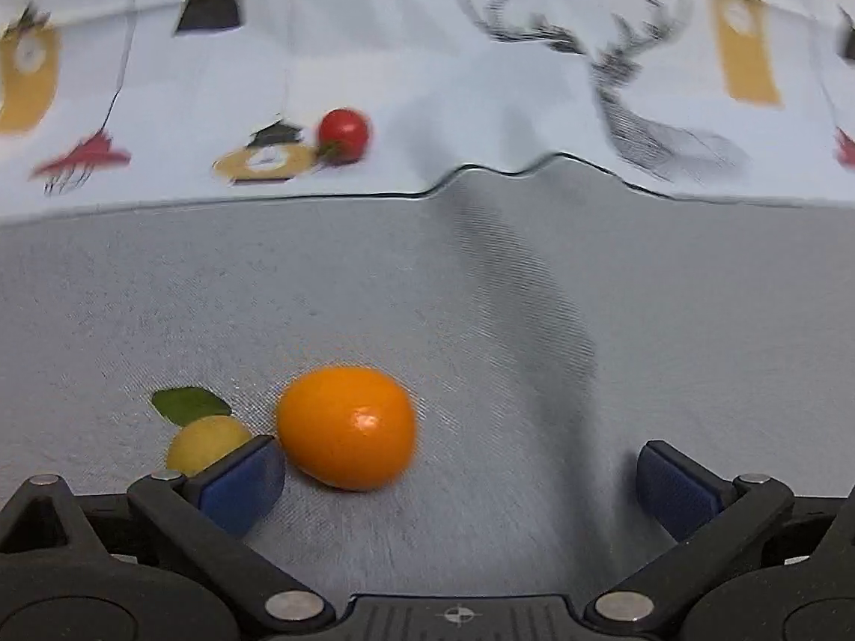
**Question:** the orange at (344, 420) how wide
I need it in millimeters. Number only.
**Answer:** 40

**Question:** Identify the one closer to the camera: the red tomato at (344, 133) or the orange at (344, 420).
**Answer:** orange

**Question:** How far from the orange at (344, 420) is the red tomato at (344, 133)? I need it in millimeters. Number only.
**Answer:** 192

